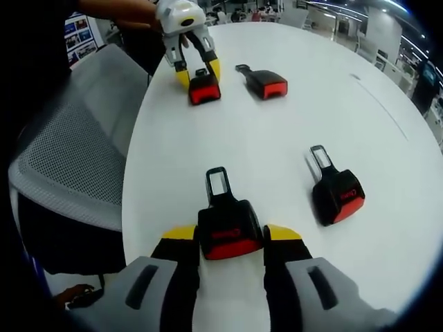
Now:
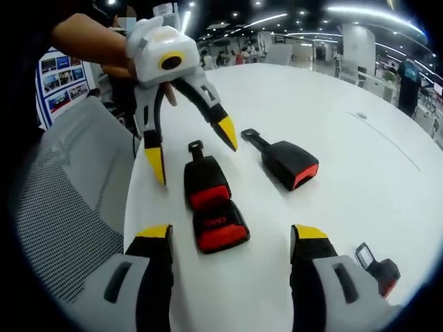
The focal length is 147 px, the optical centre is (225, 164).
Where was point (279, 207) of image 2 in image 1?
[252, 109]
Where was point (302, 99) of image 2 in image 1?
[301, 52]
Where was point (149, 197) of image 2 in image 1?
[155, 107]
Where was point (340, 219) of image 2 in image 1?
[304, 127]
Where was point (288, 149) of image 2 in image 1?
[265, 73]
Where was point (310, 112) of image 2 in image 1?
[304, 62]
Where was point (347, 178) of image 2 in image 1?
[320, 106]
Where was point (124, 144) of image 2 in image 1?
[137, 79]
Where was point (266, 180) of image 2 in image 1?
[246, 93]
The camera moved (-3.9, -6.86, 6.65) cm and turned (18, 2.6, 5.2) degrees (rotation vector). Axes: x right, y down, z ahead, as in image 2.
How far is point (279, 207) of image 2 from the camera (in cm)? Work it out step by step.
In image 1: (252, 109)
Lens distortion: too large to triangulate
Depth by eye ≈ 16.0 cm
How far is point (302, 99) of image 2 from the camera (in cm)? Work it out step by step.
In image 1: (301, 52)
Lens distortion: too large to triangulate
Depth by eye ≈ 41.2 cm
